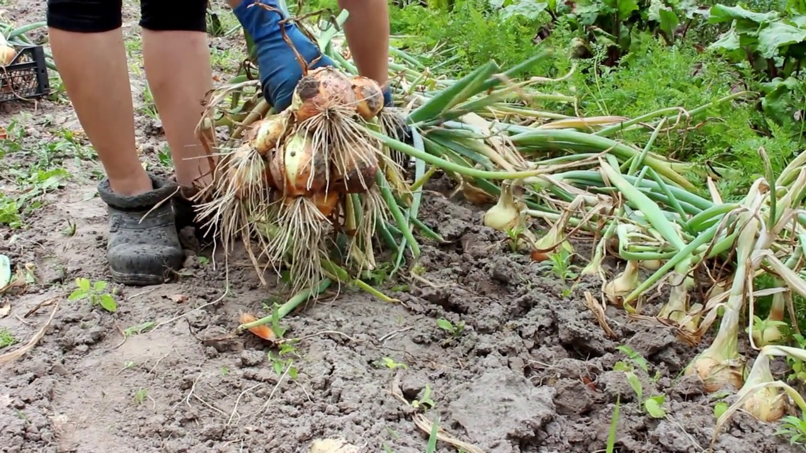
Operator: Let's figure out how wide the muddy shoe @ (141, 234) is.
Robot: 0.3 feet or so.
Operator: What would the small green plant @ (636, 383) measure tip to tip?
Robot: Probably 0.3 feet.
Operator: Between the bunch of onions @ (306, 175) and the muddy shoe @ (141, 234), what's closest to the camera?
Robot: Looks like the bunch of onions.
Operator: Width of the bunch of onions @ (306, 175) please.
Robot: Just about 0.9 feet.
